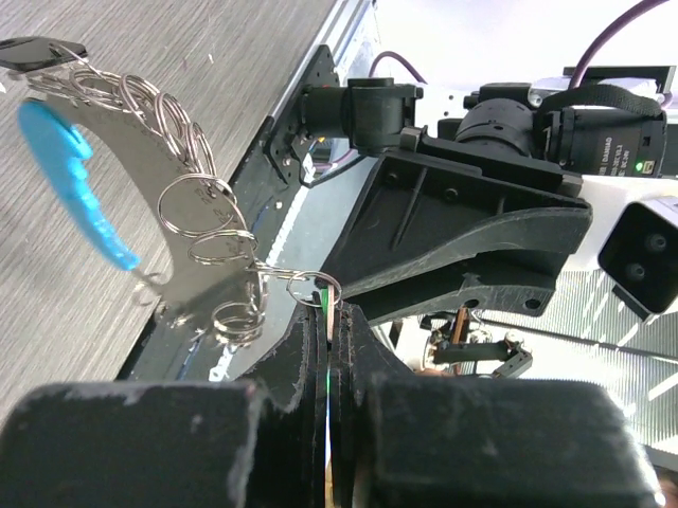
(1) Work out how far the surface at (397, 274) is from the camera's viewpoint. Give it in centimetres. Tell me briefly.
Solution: The z-distance from the camera to the surface at (397, 274) is 17.3 cm.
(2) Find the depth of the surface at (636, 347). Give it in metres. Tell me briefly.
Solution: The camera sees the surface at (636, 347) at a depth of 3.932 m.
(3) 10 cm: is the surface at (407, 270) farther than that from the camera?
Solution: Yes
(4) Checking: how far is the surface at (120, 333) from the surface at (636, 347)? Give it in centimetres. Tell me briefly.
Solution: Straight-line distance, the surface at (120, 333) to the surface at (636, 347): 475.8 cm.
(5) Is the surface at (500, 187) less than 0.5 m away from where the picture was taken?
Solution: Yes
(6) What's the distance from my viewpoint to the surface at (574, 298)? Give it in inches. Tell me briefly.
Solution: Measured from the camera, the surface at (574, 298) is 157.5 in away.
